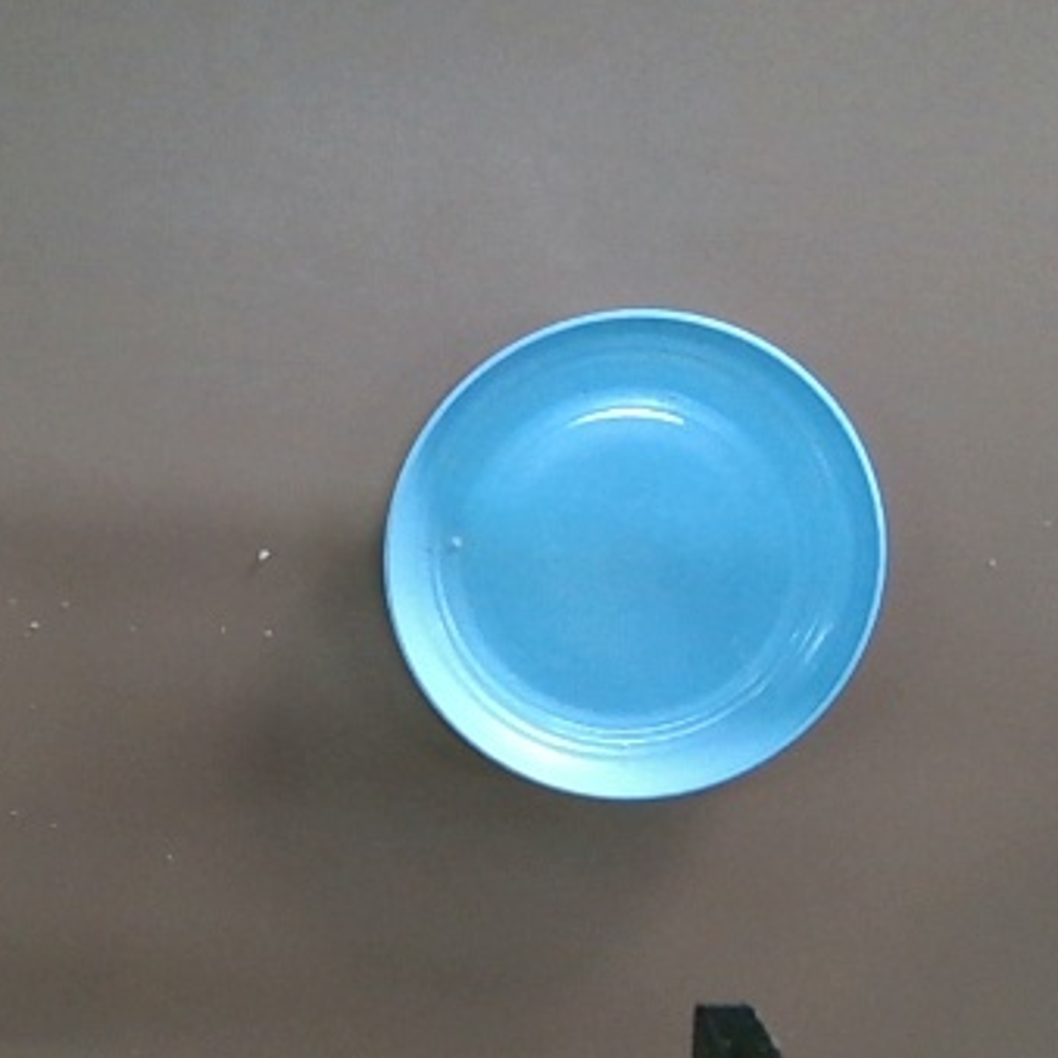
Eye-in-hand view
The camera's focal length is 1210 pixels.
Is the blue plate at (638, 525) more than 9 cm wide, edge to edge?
Yes
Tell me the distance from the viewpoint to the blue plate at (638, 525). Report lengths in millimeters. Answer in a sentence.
The z-distance from the camera to the blue plate at (638, 525) is 495 mm.
